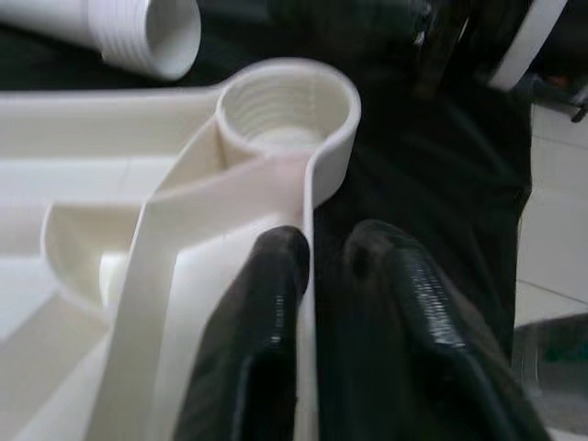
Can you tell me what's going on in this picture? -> Two dark gripper fingers straddle the edge of a white plastic piece with a round socket at its corner, with a white cylindrical part lying nearby on a black surface.
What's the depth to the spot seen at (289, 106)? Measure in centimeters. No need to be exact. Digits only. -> 16
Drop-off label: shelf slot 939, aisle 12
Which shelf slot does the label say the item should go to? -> Slot 939
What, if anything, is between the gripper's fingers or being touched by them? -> The thin rim of a white plastic piece
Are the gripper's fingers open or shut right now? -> Slightly open
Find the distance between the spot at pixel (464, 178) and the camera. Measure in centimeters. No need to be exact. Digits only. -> 18
